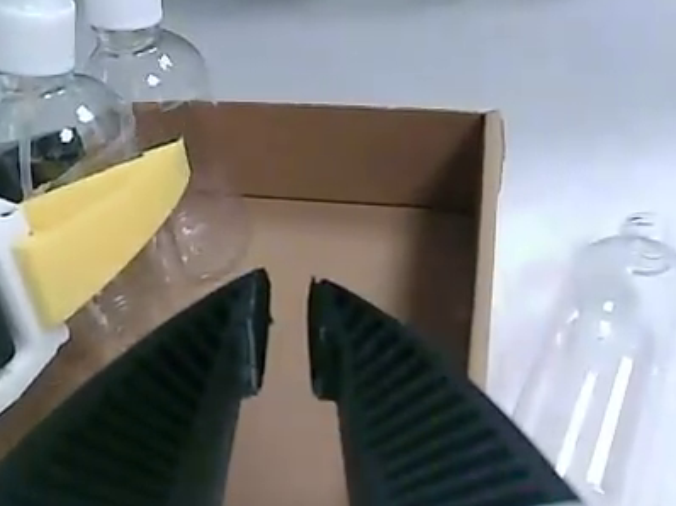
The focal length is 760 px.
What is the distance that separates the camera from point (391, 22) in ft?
1.45

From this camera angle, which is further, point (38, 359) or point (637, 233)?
point (637, 233)

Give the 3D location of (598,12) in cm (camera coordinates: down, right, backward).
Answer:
(-13.4, 14.6, -42.4)

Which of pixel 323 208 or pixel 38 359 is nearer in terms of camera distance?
pixel 38 359

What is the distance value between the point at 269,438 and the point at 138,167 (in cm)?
10.3

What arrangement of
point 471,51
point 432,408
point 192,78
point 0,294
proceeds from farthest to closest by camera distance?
point 471,51 > point 192,78 > point 0,294 > point 432,408

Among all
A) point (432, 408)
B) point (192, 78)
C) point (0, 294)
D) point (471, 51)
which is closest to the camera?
point (432, 408)

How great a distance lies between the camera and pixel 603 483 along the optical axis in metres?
0.24

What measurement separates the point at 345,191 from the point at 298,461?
4.90 inches

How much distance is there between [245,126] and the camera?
1.042ft

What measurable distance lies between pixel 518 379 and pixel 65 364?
0.533 ft

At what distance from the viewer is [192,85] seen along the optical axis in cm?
25.7

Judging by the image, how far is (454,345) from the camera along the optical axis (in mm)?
281

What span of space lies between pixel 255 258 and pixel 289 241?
0.053 feet

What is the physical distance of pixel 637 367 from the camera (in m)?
0.26

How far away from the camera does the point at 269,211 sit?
337mm

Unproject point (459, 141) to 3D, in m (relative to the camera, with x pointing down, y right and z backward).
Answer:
(-0.044, 0.049, -0.304)

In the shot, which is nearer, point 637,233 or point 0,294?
point 0,294

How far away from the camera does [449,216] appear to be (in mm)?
325

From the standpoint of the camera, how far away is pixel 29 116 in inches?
8.63

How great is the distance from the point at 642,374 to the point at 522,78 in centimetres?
18.1

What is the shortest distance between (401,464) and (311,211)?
0.789 feet

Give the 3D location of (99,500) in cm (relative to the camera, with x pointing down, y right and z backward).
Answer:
(2.8, -2.7, -9.0)
